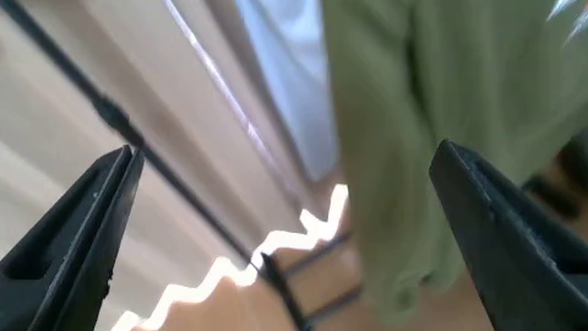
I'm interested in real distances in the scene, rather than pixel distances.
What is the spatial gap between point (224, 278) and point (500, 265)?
127.9 cm

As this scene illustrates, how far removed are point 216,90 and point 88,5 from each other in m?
0.276

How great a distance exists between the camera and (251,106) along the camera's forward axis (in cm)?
88.1

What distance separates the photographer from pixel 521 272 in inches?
4.63

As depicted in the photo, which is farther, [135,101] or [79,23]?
[135,101]

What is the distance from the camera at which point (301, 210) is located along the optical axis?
1221mm

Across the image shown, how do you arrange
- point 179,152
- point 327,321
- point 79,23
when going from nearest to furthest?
point 79,23, point 179,152, point 327,321

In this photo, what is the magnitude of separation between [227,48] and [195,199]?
292mm

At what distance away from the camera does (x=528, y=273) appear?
0.116 metres

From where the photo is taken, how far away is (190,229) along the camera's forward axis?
115.2 centimetres

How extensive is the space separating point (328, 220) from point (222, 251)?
0.353 m

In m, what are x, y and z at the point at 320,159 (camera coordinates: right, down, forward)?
(0.065, -0.016, 1.076)

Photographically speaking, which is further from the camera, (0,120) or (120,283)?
(120,283)

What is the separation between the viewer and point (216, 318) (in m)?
1.248

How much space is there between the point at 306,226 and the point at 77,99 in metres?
0.779

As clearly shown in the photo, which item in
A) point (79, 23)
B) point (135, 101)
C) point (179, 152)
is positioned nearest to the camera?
point (79, 23)

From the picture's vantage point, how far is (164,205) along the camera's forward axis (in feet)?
3.403

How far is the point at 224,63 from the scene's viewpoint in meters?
0.780

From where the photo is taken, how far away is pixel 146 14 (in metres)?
0.684

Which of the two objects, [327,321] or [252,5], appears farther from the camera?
[327,321]

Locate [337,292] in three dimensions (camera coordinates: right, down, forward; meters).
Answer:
(0.120, 0.362, 1.165)

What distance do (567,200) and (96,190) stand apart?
1.243 meters

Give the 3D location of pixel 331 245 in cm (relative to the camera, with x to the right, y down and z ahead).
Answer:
(11.0, 24.6, 125.7)
